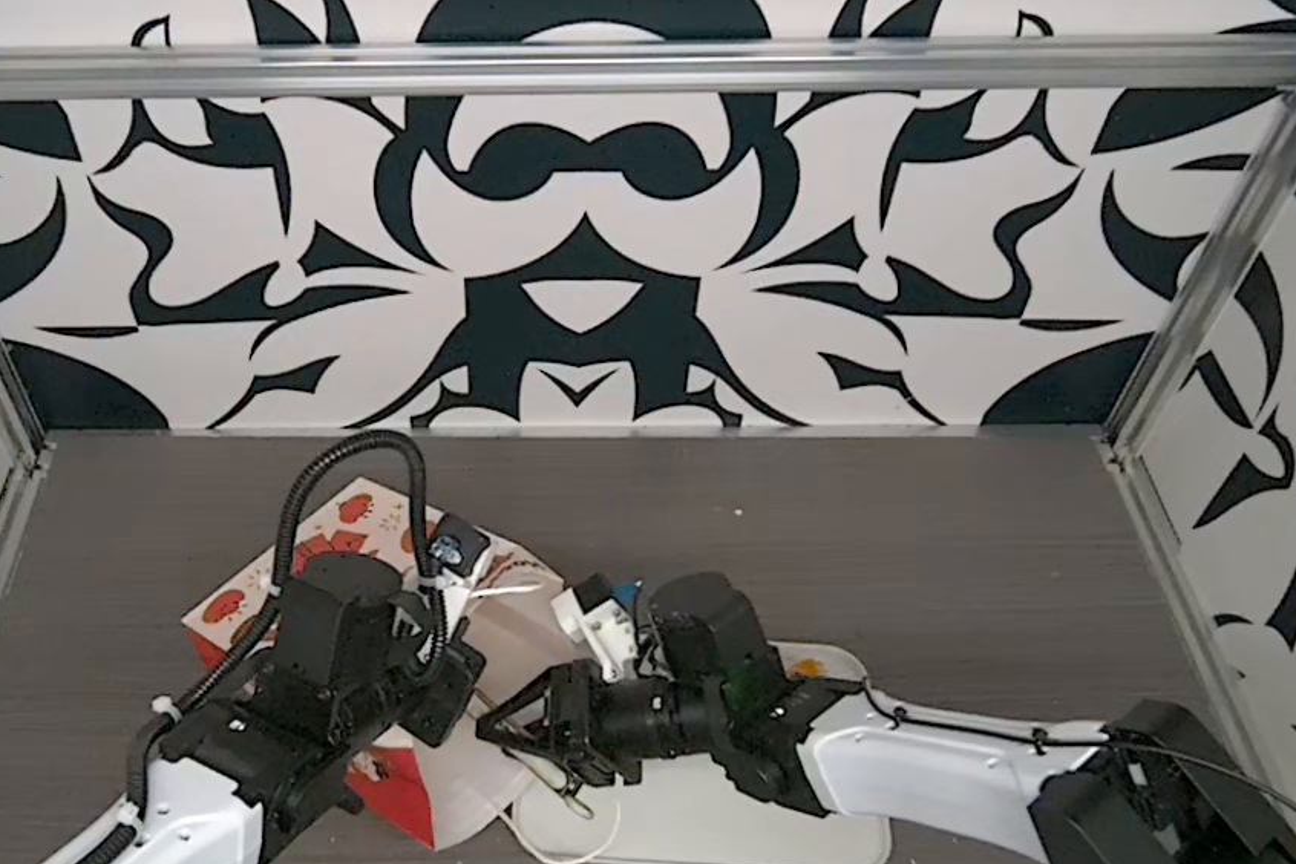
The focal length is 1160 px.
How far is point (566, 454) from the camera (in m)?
1.253
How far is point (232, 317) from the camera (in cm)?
115.0
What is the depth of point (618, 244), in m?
1.113
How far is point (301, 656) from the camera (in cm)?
62.8
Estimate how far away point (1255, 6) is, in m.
0.937
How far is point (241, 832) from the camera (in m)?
0.563
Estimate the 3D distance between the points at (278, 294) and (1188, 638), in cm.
93.7
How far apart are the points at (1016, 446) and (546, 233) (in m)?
0.558
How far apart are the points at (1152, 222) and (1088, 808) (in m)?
0.796
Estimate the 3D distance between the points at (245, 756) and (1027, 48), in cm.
83.9
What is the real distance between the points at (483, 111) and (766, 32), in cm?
24.4
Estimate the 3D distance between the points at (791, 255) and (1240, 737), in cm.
60.1
